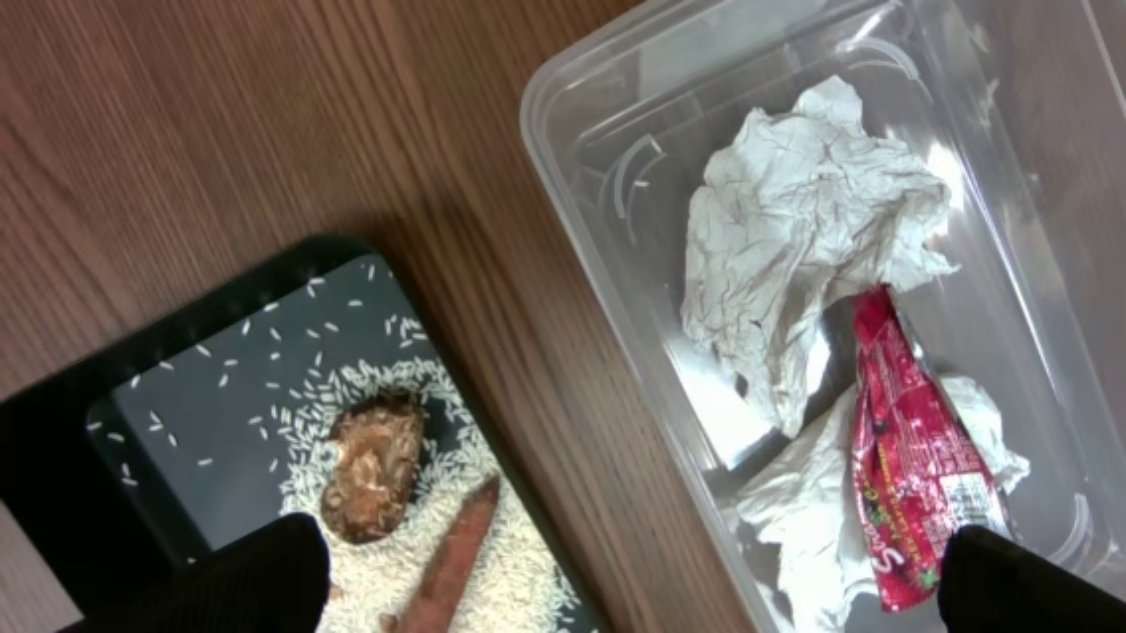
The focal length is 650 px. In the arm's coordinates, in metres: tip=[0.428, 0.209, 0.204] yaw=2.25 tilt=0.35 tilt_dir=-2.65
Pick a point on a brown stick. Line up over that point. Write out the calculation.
Brown stick: at (456, 556)
Going straight down, the gripper lands at: (604, 343)
Gap right in the image ≈ -0.067 m
Gap up in the image ≈ -0.095 m
Image right, in the arm's axes = (cos(yaw), sin(yaw)) = (cos(2.25), sin(2.25)) = (-0.628, 0.778)
Image up, in the arm's axes = (-sin(yaw), cos(yaw)) = (-0.778, -0.628)
Move = gap right * image right + gap up * image up = -0.067 * (-0.628, 0.778) + (-0.095) * (-0.778, -0.628) = (0.116, 0.008) m
Goal = tip + move = (0.428, 0.209) + (0.116, 0.008) = (0.544, 0.217) m
Distance to move = sqrt(0.116^2 + 0.008^2) = 0.116 m
Already lined up (within 0.02 m)? 0.116 >= 0.02, so no
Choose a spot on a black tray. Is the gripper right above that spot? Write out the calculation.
Black tray: at (115, 532)
Going straight down, the gripper lands at: (604, 343)
Gap right in the image ≈ -0.227 m
Gap up in the image ≈ -0.088 m
Image right, in the arm's axes = (cos(yaw), sin(yaw)) = (cos(2.25), sin(2.25)) = (-0.628, 0.778)
Image up, in the arm's axes = (-sin(yaw), cos(yaw)) = (-0.778, -0.628)
Move = gap right * image right + gap up * image up = -0.227 * (-0.628, 0.778) + (-0.088) * (-0.778, -0.628) = (0.211, -0.121) m
Goal = tip + move = (0.428, 0.209) + (0.211, -0.121) = (0.639, 0.088) m
Distance to move = sqrt(0.211^2 + (-0.121)^2) = 0.243 m
Lined up (within 0.02 m)? 0.243 >= 0.02, so no
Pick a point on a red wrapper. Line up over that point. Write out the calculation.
Red wrapper: at (926, 493)
Going straight down, the gripper lands at: (604, 343)
Gap right in the image ≈ 0.136 m
Gap up in the image ≈ -0.057 m
Image right, in the arm's axes = (cos(yaw), sin(yaw)) = (cos(2.25), sin(2.25)) = (-0.628, 0.778)
Image up, in the arm's axes = (-sin(yaw), cos(yaw)) = (-0.778, -0.628)
Move = gap right * image right + gap up * image up = 0.136 * (-0.628, 0.778) + (-0.057) * (-0.778, -0.628) = (-0.041, 0.142) m
Goal = tip + move = (0.428, 0.209) + (-0.041, 0.142) = (0.387, 0.351) m
Distance to move = sqrt((-0.041)^2 + 0.142^2) = 0.148 m
Already lined up (within 0.02 m)? 0.148 >= 0.02, so no
